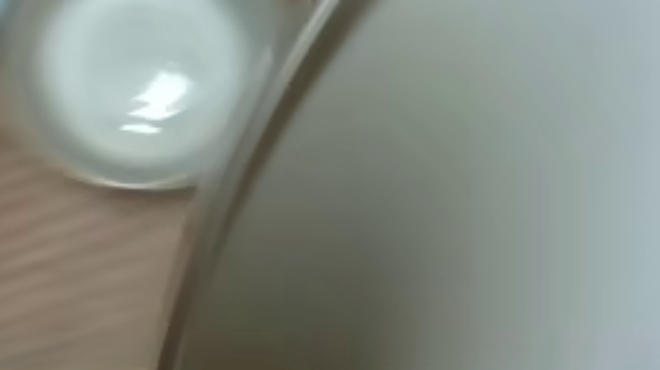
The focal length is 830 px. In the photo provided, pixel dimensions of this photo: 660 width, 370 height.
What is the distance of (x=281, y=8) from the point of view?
1.262 feet

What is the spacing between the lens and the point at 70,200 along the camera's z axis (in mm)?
359

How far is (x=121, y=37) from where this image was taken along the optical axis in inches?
14.57

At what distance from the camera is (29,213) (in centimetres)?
35.5

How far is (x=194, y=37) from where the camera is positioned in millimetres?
376

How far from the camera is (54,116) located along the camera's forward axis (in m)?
0.36

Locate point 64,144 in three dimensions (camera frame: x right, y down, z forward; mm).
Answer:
(-119, -18, 361)

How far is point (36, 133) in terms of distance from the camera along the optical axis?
0.36 metres

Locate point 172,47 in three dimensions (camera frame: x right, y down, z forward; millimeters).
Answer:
(-73, -63, 374)

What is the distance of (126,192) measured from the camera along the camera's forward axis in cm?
36.4

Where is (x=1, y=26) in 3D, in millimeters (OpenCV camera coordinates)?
(-151, -73, 359)

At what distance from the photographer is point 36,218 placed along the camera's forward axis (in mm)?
355
